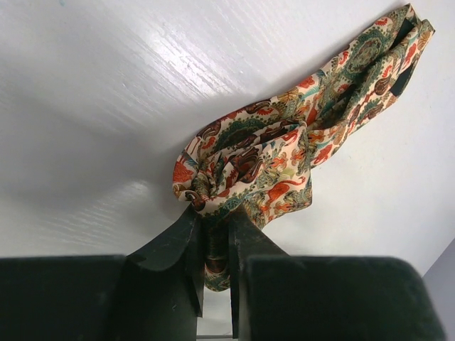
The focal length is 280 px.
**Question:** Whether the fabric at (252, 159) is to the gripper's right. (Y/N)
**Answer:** Y.

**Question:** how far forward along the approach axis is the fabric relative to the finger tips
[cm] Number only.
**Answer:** 0.8

